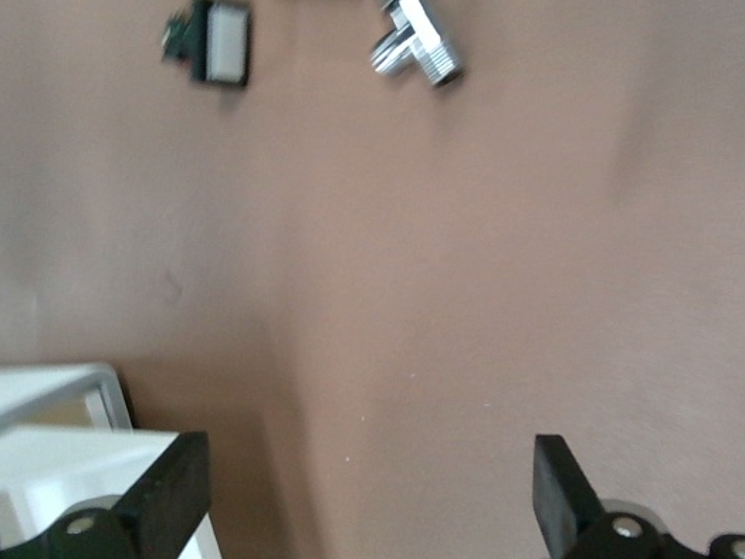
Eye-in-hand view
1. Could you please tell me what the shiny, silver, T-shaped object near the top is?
It looks like a metal pipe fitting with a threaded end.
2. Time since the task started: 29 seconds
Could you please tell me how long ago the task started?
29 seconds ago.
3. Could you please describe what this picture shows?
It shows a brownish-pink surface with a shiny metal fitting and a small dark and light-grey object near the top, part of a white object at the lower left, and two black gripper fingers at the bottom edge.
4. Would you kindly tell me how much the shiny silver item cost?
I'm sorry, but its price can't be told from the photo.
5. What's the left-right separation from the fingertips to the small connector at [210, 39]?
4.0 inches left
